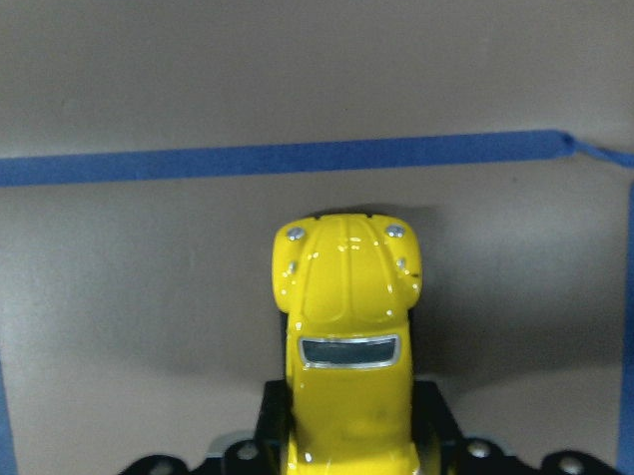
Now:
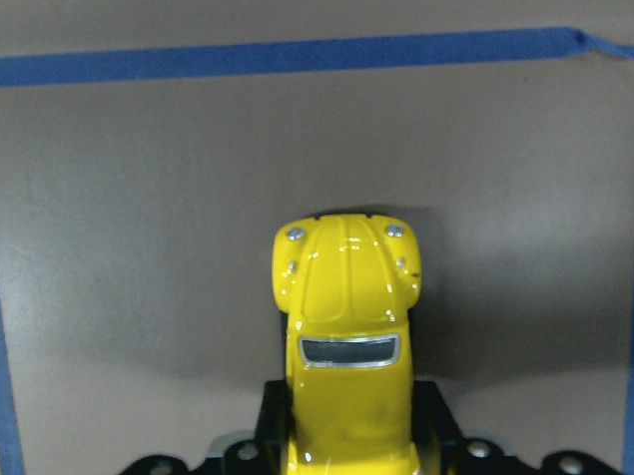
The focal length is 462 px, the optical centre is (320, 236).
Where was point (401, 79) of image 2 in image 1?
[394, 179]
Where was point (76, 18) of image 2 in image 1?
[76, 122]
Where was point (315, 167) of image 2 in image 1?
hidden
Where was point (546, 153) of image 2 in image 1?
[536, 249]
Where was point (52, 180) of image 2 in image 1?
[54, 275]
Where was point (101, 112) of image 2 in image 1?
[101, 211]
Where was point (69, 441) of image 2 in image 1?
out of view
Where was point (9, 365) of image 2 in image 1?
[13, 450]
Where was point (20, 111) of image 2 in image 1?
[23, 210]
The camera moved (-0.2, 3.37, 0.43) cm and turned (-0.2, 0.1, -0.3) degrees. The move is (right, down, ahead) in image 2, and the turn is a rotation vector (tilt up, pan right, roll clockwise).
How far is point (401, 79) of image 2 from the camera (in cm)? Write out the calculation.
Same point in image 1: (394, 179)
Lens distortion: small
Corrected for the turn = (394, 179) rotated by (0.2, -0.1, 0.3) degrees = (394, 178)
Shift in y = 178 - 79 = 99 px
Pixels from centre = 178 - 236 = -58 px
Depth = (focal length * move down - pixels from centre * move ahead) / shift = (462 * 3.37 - (-58) * 0.43) / 99 = (1556.94 - (-24.94)) / 99 = 1581.88 / 99 = 16.0 cm
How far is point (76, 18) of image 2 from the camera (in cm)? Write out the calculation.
Same point in image 1: (76, 122)
Lens distortion: small
Corrected for the turn = (76, 122) rotated by (0.2, -0.1, 0.3) degrees = (75, 119)
Shift in y = 119 - 18 = 101 px
Pixels from centre = 119 - 236 = -117 px
Depth = (focal length * move down - pixels from centre * move ahead) / shift = (462 * 3.37 - (-117) * 0.43) / 101 = (1556.94 - (-50.31)) / 101 = 1607.25 / 101 = 15.9 cm
